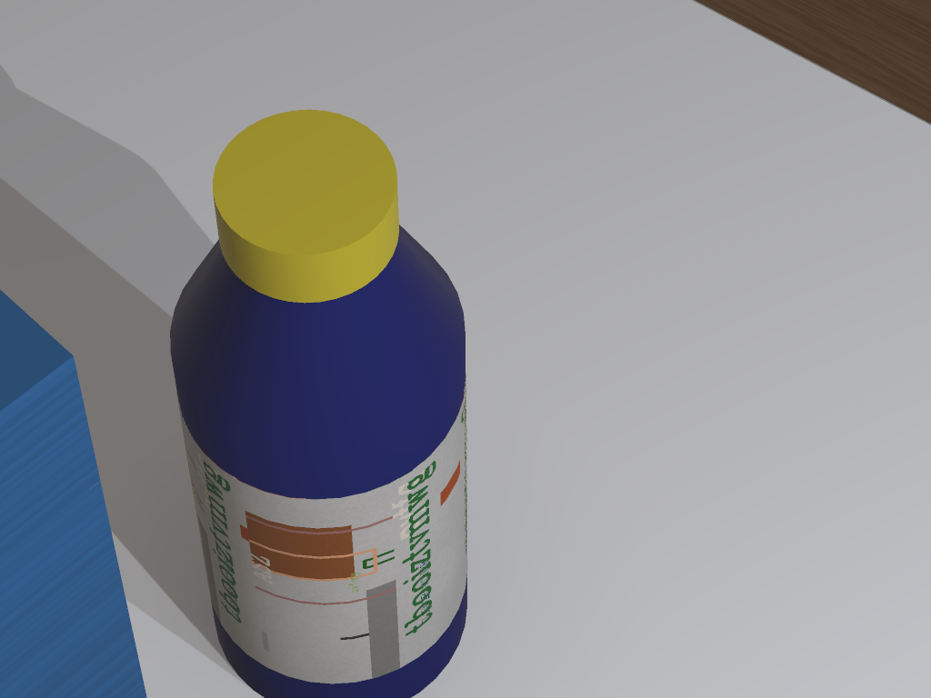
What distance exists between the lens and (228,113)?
0.63 meters

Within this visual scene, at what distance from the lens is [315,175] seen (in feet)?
1.46

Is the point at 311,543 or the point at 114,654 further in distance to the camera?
the point at 311,543

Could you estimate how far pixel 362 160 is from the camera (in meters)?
0.45

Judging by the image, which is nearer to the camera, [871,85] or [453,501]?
[453,501]

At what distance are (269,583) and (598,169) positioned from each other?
0.525 feet

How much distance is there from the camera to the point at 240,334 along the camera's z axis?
0.46 meters

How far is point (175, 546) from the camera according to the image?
567 mm

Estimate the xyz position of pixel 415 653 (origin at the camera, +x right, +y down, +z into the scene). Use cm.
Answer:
(-1.0, 5.9, 53.4)

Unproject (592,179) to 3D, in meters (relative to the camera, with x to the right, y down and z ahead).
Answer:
(0.029, -0.038, 0.622)

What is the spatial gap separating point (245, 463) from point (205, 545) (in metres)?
0.05

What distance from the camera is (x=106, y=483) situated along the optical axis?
0.58 m

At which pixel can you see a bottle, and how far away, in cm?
[325,419], 46.1 cm

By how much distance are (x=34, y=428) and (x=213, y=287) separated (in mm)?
132

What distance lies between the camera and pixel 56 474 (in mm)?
342

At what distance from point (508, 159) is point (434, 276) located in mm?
156

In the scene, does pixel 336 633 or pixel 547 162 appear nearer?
pixel 336 633

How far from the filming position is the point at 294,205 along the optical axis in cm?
44.1
